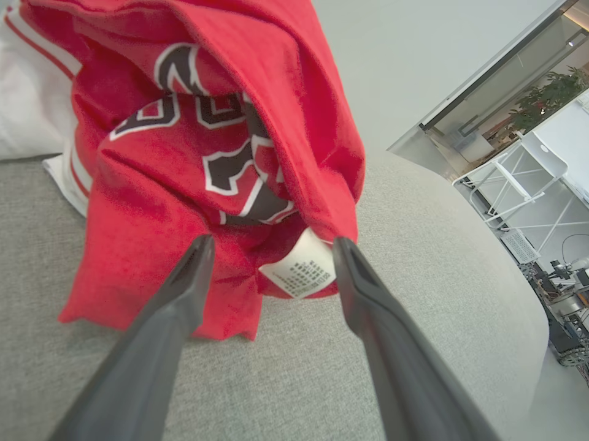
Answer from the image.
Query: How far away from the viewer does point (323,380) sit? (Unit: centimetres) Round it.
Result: approximately 16 centimetres
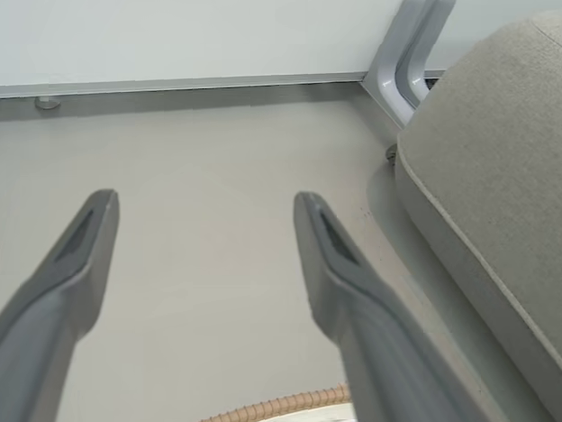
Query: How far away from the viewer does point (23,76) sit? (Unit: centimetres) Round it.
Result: approximately 59 centimetres
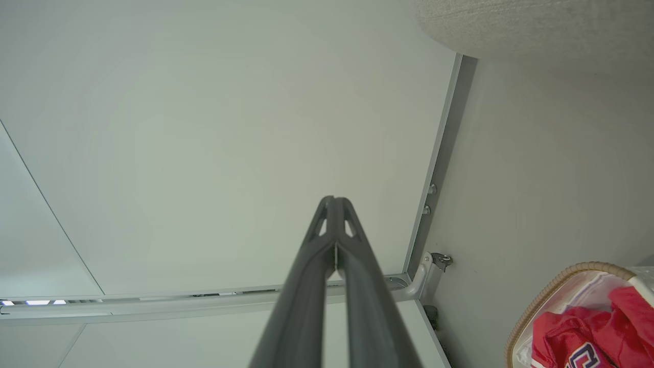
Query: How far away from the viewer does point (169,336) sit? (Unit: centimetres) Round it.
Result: approximately 83 centimetres
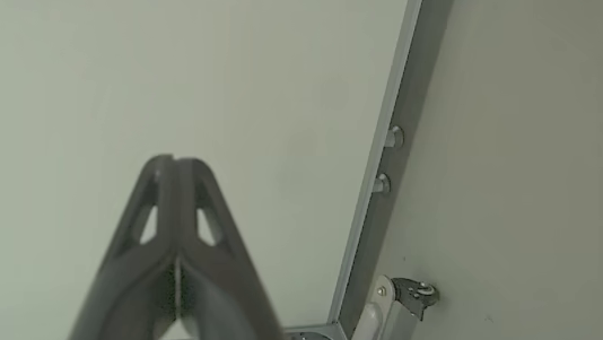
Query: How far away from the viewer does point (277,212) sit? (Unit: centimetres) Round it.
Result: approximately 96 centimetres
